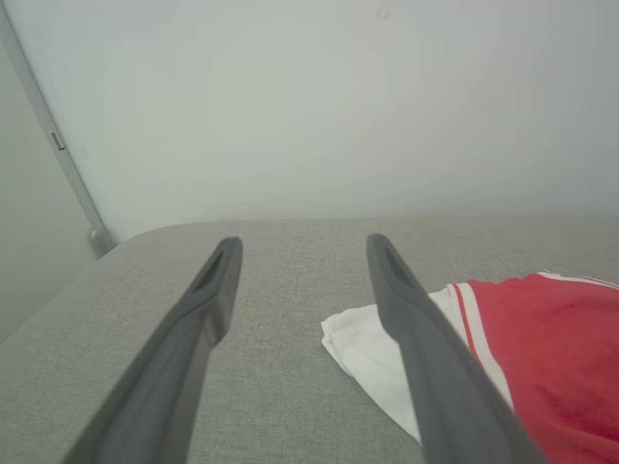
<question>how far apart the pale wall at pixel (360, 96) and the spot at pixel (587, 260)
No need to be exact.</question>
<answer>39 cm</answer>
<question>Which of the two, the spot at pixel (609, 163) or the spot at pixel (152, 223), is further from the camera?</question>
<answer>The spot at pixel (152, 223)</answer>
<question>I'd like the distance from the camera to the pale wall at pixel (360, 96). No need to be exact.</question>
<answer>52 cm</answer>
